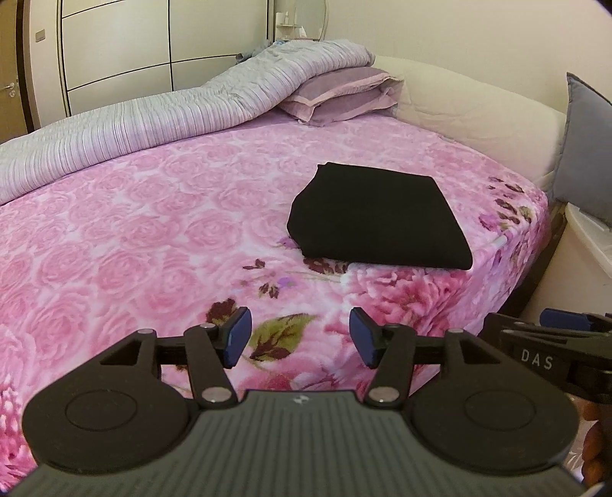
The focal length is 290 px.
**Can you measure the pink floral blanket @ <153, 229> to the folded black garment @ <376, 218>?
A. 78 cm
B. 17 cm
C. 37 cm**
C

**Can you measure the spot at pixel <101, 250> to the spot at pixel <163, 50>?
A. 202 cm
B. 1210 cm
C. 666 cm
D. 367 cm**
A

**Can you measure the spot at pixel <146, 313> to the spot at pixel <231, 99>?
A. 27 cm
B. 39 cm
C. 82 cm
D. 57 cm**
C

